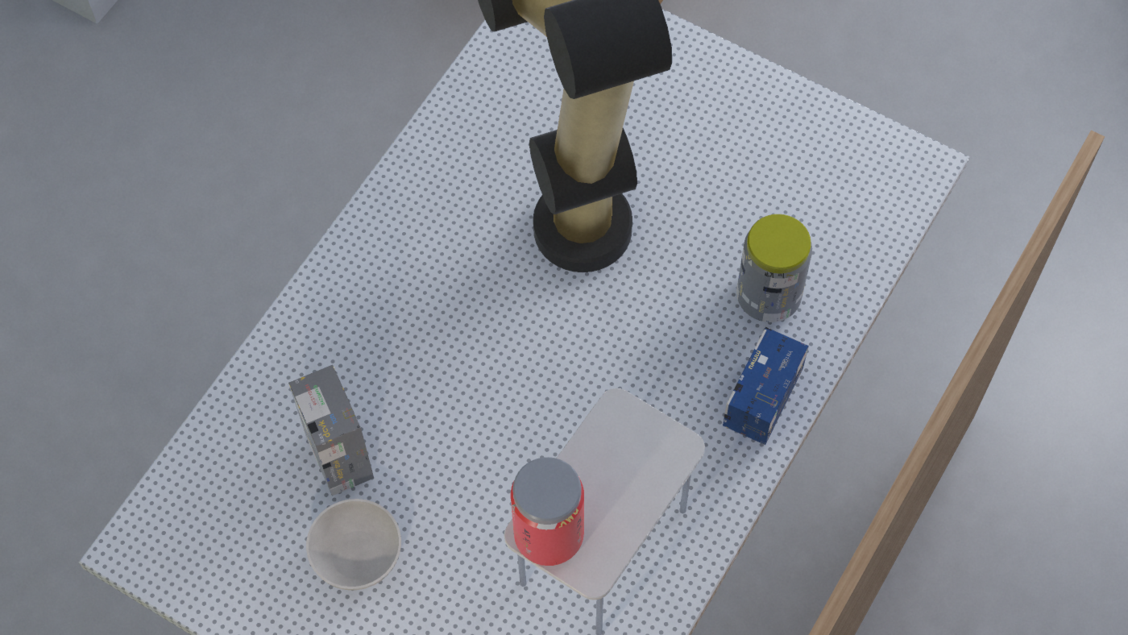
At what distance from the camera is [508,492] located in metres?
2.455

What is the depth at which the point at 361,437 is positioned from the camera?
7.683ft

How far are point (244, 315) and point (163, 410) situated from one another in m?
0.228

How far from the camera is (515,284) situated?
8.504ft

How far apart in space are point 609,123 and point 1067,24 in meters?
1.764

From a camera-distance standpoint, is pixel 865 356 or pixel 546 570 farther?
pixel 865 356

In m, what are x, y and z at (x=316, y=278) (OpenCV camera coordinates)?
(-0.340, -0.054, 2.598)

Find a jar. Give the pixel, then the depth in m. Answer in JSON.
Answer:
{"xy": [548, 511], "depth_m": 2.076}

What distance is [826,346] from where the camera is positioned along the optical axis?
254.6cm

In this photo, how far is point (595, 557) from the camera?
220.7cm

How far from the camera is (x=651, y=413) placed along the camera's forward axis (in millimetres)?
2288

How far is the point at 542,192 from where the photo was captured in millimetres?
2498

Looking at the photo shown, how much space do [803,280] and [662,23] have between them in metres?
0.558

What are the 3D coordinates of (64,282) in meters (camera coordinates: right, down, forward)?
(-0.912, -0.064, 3.455)

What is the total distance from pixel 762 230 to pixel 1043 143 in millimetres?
1313

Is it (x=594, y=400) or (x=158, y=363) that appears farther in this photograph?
(x=158, y=363)

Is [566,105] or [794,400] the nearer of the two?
[566,105]

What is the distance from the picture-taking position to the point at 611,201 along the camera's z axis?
2531 millimetres
